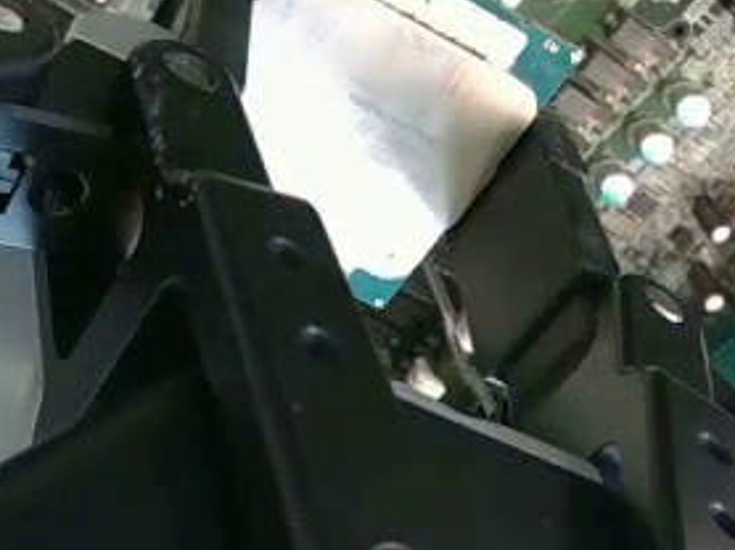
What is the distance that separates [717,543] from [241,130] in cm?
5.7

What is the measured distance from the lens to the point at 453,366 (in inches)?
11.03

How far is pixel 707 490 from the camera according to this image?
0.307 feet

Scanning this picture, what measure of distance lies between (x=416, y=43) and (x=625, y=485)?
0.222ft

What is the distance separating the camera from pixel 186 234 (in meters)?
0.088

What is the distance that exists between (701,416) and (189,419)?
51mm

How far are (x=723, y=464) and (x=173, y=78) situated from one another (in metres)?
0.065

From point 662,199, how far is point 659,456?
0.190 meters

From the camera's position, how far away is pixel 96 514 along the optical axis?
69mm

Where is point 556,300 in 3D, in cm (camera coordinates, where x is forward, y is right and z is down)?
(13.2, 2.3, 0.3)

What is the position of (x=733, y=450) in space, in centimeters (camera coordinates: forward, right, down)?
(10.2, 3.4, 1.6)

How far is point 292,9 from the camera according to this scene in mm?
136

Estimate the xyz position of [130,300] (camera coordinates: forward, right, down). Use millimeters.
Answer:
(95, -21, 2)

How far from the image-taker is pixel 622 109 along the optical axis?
0.847ft

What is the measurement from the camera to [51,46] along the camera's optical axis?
10.4 cm

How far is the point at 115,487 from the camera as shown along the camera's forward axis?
71mm

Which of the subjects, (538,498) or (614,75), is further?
(614,75)

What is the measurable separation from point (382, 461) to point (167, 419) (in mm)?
16

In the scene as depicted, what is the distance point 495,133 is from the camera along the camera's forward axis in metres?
0.149
